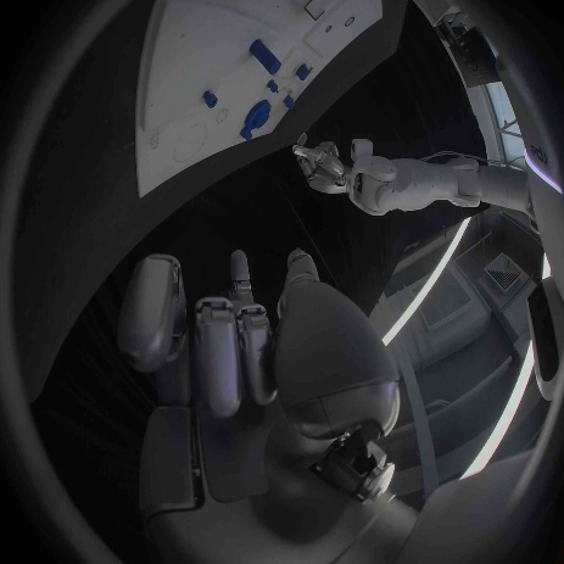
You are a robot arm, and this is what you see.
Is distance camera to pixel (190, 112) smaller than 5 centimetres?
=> no
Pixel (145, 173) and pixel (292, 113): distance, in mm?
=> 395
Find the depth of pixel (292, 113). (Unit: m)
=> 0.365
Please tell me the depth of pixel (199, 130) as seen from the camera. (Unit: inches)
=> 6.9
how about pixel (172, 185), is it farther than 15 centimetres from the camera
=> yes
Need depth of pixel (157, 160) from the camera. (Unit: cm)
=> 15.3
